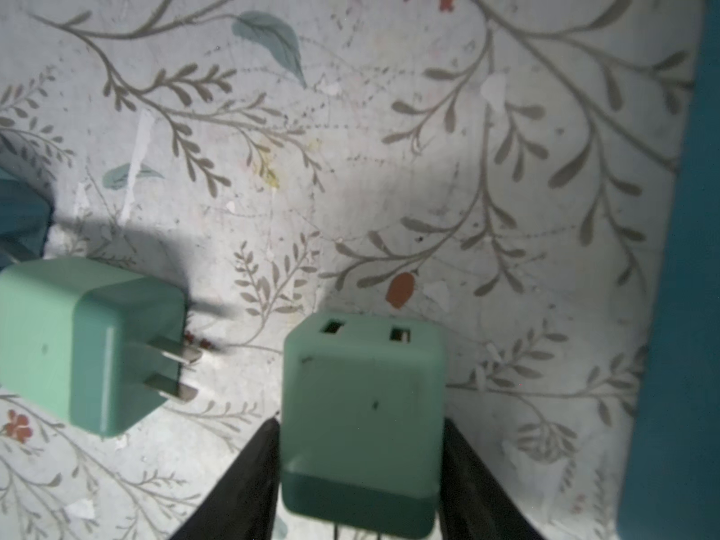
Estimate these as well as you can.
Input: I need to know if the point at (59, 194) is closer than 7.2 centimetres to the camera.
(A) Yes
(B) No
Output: B
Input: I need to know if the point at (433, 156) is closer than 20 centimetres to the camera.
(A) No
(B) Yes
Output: B
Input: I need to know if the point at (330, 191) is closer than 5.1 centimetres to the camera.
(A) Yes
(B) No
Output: B
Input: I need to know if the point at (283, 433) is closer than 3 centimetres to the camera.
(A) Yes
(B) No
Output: B
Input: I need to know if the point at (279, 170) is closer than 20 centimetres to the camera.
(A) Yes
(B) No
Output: A
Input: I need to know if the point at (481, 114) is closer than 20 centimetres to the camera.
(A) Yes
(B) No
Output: A
